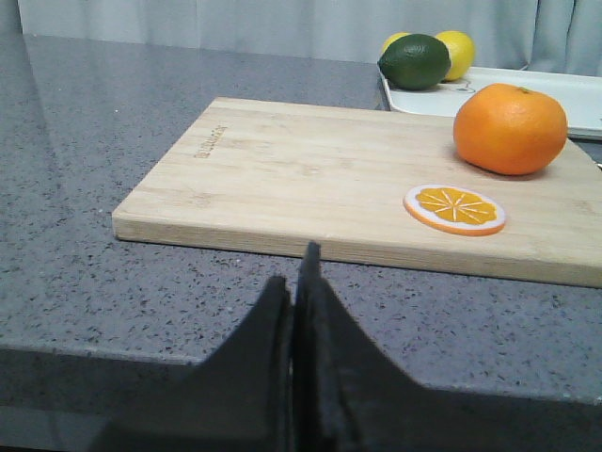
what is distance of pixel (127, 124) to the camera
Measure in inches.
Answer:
16.7 in
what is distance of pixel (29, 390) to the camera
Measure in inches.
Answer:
7.7 in
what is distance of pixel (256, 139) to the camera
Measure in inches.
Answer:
14.4 in
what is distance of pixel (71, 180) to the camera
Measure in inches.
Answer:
12.6 in
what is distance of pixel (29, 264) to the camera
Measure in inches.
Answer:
9.3 in
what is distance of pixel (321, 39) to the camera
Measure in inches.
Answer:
29.1 in
